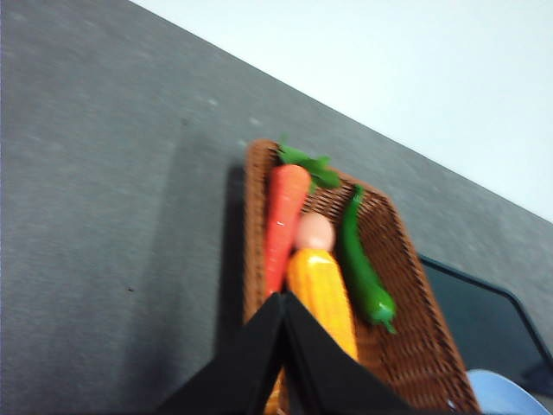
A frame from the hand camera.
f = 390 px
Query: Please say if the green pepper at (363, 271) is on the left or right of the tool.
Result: For alignment with the green pepper at (363, 271), the direction of travel is right.
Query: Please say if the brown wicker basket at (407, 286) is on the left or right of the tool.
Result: For alignment with the brown wicker basket at (407, 286), the direction of travel is right.
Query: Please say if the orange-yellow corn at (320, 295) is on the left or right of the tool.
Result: For alignment with the orange-yellow corn at (320, 295), the direction of travel is right.
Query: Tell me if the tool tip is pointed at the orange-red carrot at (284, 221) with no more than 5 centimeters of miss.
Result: Nope.
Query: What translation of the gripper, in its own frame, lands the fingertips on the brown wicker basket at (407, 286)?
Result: In the gripper's frame, the offset from the fingertips to the brown wicker basket at (407, 286) is 0.122 meters to the right, 0.139 meters down and 0.234 meters forward.
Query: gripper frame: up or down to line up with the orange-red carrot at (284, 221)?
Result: In the gripper's frame, the vertical direction toward the orange-red carrot at (284, 221) is down.
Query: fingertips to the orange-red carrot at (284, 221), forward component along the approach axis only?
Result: In the pointing direction, the distance still to close between the jaws and the orange-red carrot at (284, 221) is 0.231 meters.
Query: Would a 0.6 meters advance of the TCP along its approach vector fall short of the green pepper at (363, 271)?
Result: Nope.
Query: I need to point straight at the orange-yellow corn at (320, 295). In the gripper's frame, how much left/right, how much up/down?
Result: In the tool frame, pointing the fingers straight at the orange-yellow corn at (320, 295) calls for a shift of 0.029 meters to the right and 0.102 meters down.
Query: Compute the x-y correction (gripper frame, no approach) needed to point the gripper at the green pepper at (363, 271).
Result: The alignment correction needed for the green pepper at (363, 271) in gripper coordinates is 0.079 meters to the right and 0.126 meters down.
